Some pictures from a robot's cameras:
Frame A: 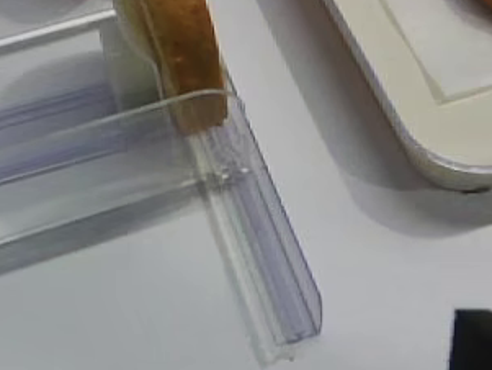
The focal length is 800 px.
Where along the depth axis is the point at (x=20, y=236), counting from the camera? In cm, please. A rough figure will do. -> 32 centimetres
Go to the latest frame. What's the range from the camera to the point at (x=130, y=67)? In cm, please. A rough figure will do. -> 31 centimetres
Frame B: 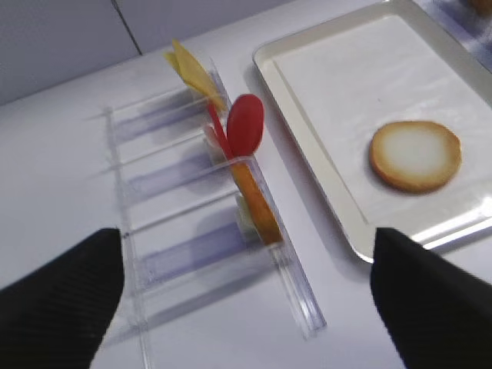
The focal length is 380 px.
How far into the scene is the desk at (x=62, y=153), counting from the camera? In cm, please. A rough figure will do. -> 55 centimetres
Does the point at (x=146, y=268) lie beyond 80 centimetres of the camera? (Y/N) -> N
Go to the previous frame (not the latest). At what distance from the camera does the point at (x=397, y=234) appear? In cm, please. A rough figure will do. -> 31 centimetres
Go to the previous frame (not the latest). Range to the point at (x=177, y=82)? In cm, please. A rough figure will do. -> 28 centimetres
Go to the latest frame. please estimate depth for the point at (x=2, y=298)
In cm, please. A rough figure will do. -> 8 centimetres
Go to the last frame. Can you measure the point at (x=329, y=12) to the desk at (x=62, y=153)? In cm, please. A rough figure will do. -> 46 centimetres
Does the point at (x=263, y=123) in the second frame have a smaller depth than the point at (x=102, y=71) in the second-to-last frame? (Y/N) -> N
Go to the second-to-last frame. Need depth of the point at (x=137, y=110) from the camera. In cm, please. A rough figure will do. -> 34 centimetres
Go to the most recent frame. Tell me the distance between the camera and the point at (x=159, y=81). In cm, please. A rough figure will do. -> 59 centimetres
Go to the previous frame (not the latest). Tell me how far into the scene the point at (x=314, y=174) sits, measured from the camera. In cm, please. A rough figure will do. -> 33 centimetres
